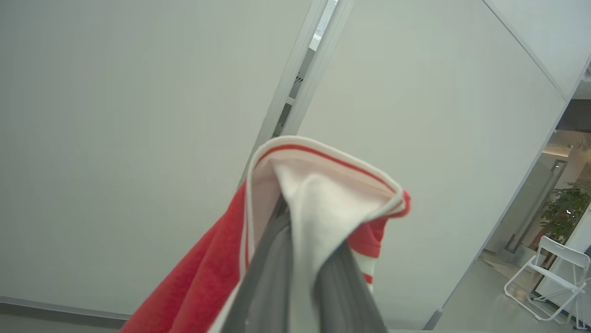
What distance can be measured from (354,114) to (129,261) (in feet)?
2.252

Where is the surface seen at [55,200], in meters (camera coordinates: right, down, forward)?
(-0.520, 0.077, 0.469)

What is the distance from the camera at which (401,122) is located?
646 millimetres

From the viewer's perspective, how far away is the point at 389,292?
2.773 feet

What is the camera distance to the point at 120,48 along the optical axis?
427 mm

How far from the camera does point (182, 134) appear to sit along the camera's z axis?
19.97 inches

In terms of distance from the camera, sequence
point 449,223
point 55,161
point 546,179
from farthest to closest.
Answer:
point 546,179, point 449,223, point 55,161

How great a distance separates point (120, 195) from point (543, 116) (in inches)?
55.30

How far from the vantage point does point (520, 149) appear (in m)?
0.824

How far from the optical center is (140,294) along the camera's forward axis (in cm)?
58.1

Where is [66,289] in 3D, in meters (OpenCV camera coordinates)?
(-0.563, 0.307, 0.526)

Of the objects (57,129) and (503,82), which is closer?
(57,129)

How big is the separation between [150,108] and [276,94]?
27.5 centimetres

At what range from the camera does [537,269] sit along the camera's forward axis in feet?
7.457

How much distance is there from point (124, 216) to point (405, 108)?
77.3cm

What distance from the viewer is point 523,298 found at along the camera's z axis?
2319 millimetres

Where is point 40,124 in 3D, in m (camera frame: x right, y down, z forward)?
(-0.506, -0.082, 0.425)

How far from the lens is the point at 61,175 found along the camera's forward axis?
0.460m

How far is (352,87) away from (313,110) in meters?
0.118

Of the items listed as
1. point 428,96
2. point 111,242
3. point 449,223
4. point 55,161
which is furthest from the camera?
point 449,223

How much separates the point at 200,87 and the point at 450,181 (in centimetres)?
82.3

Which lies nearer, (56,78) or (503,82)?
(56,78)

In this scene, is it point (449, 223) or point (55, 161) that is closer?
point (55, 161)
